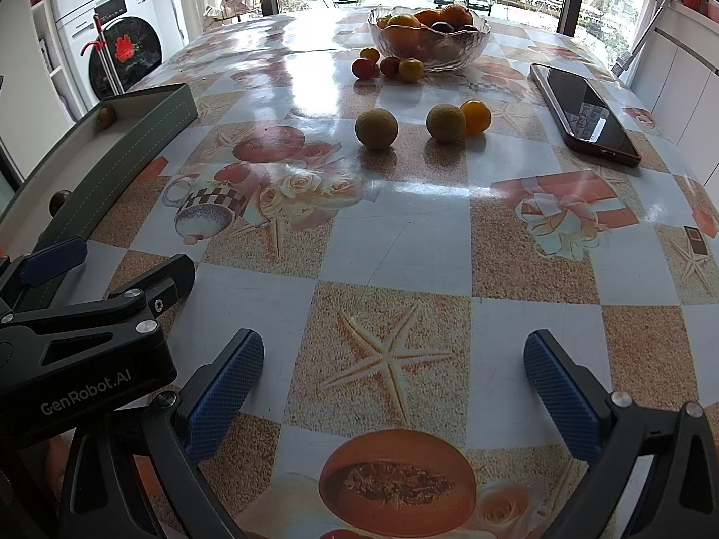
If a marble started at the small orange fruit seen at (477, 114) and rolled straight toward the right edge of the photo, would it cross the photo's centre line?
No

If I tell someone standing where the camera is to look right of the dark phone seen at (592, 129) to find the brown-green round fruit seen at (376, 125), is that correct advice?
No

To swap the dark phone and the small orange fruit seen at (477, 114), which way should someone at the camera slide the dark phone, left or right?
Left

